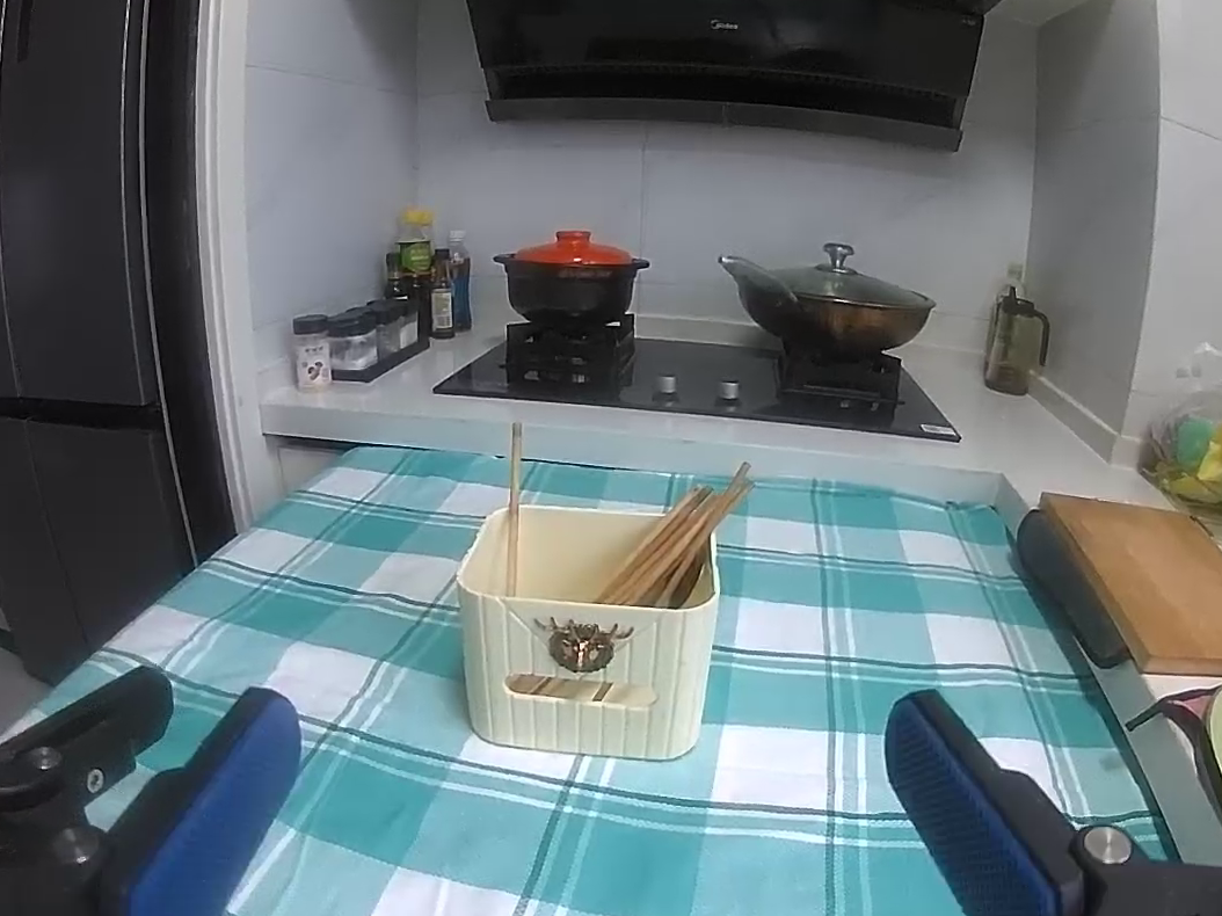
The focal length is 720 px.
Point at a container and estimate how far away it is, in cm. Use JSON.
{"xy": [566, 670], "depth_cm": 41.9}
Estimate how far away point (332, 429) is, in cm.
94.3
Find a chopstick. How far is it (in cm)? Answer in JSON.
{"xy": [515, 550], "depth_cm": 50.4}
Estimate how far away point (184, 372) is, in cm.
88.5
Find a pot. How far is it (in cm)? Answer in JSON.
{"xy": [573, 277], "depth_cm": 103.1}
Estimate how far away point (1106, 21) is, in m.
0.70
